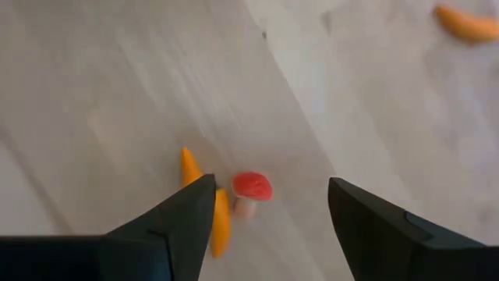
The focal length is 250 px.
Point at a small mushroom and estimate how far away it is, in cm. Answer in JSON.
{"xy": [252, 187], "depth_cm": 16.8}
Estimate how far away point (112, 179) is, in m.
0.179
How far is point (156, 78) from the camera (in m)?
0.180
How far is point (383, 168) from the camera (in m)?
0.204
